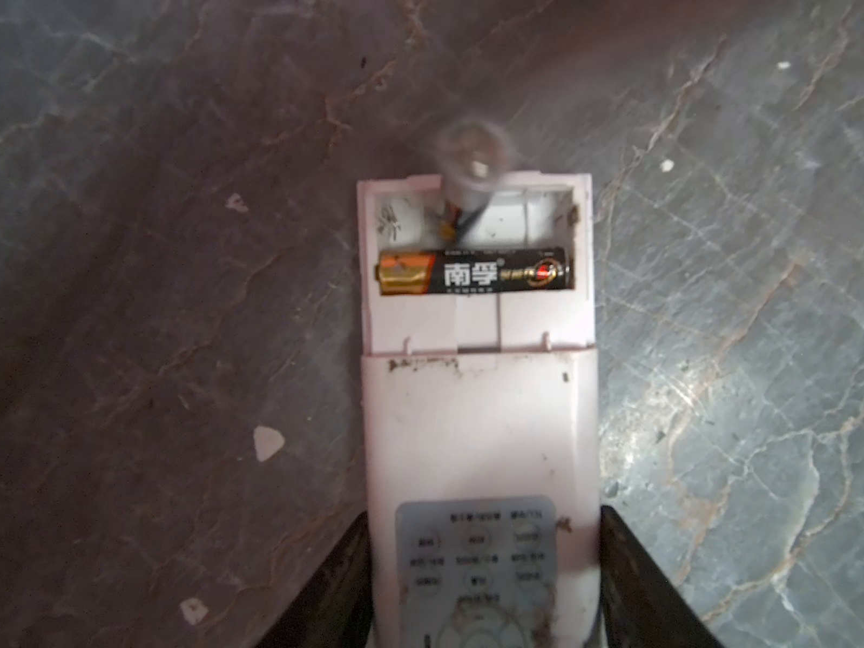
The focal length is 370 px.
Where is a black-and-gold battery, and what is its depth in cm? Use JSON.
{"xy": [443, 271], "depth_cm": 8.2}
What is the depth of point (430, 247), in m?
0.085
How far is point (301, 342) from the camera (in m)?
0.097
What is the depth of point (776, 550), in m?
0.098
